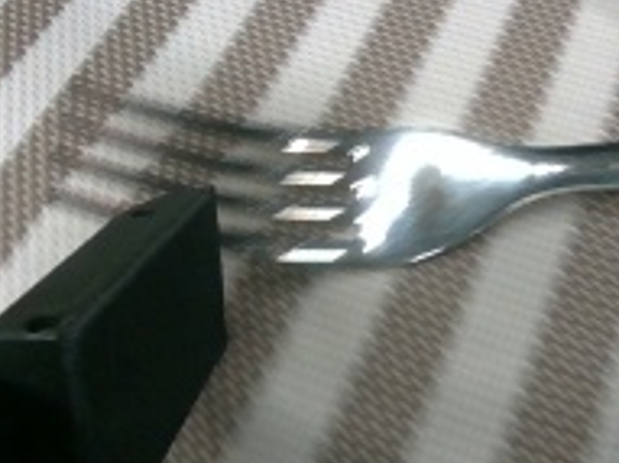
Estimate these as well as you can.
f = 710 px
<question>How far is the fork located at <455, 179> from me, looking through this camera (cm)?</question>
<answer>About 11.1 cm from the camera.</answer>
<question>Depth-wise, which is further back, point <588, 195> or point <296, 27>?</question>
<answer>Point <296, 27> is more distant.</answer>
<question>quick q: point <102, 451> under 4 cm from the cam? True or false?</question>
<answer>false</answer>
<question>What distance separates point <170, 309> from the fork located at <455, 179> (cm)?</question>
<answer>Around 5.2 cm, point to point.</answer>
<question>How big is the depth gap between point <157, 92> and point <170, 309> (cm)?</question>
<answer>4.9 cm behind.</answer>
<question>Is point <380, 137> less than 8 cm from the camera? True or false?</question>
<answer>false</answer>
